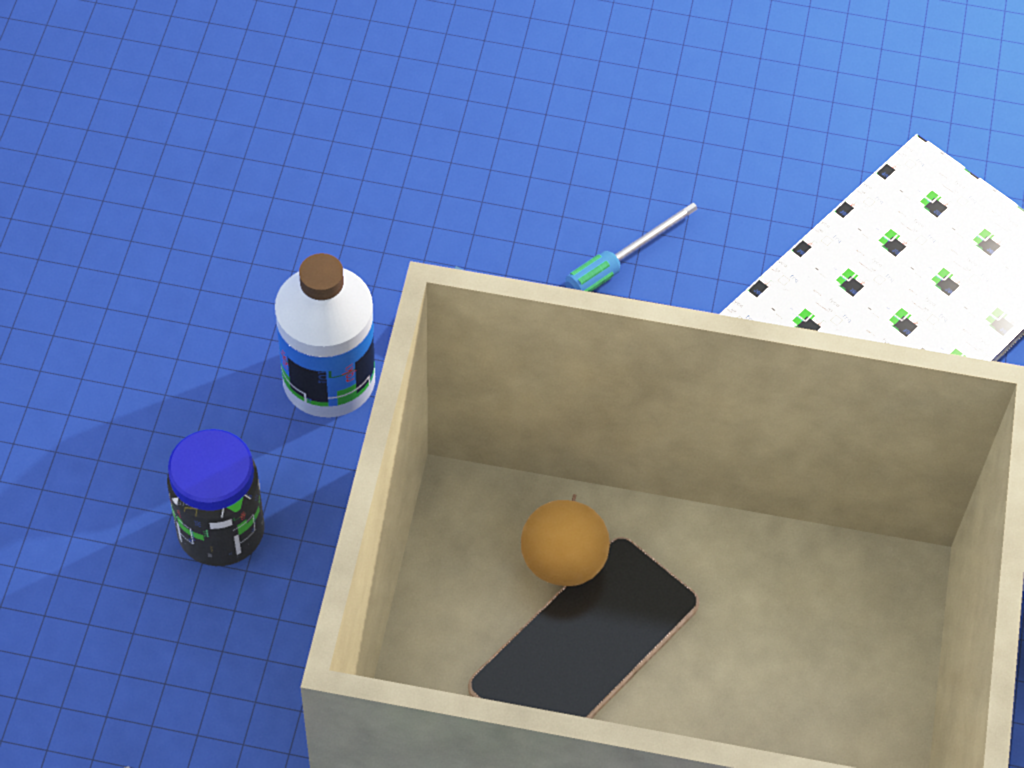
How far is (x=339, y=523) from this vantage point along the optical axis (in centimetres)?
163.4

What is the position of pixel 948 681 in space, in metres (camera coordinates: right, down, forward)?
(0.284, 0.194, 1.525)

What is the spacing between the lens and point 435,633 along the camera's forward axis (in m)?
1.59

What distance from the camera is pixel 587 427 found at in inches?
62.59

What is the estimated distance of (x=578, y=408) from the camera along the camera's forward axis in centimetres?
157.1

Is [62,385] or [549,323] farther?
[62,385]

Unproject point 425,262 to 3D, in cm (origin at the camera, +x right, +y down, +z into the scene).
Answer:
(-6.5, -9.1, 175.2)

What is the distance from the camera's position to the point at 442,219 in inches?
69.80

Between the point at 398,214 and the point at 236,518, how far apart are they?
0.32 m

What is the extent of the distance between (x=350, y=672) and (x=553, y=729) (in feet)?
0.56

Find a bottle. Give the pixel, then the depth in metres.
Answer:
(326,338), 1.596 metres

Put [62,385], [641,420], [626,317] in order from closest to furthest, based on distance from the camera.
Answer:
[626,317] → [641,420] → [62,385]

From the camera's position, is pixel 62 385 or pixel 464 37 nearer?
pixel 62 385

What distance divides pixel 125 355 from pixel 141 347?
0.043 feet

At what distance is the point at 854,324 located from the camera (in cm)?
171.5

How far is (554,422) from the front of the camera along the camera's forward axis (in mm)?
1592

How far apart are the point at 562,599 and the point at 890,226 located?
0.40 meters

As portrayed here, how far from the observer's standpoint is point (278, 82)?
1.84m

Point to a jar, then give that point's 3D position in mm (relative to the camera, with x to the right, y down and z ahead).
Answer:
[215, 497], at (-194, 74, 1534)
